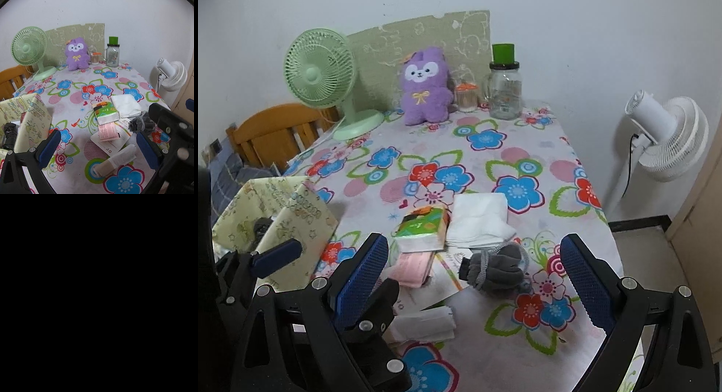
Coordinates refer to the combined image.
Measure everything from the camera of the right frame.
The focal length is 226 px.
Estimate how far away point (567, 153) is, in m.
0.409
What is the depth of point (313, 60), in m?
0.375
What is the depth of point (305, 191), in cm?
23.7
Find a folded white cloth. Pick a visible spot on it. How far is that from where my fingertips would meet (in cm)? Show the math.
Where the fingertips would meet: at (475, 235), depth ≈ 12.9 cm
Folded white cloth: at (479, 219), depth ≈ 26.4 cm
Forward = object depth - fingertip depth = 26.4 - 12.9 = 13.5 cm
Right of the fingertips ≈ 0.6 cm
Down from the fingertips ≈ 1.8 cm
Straight-line distance = √(forward² + right² + down²) = √(13.5² + 0.6² + 1.8²) = 13.6 cm
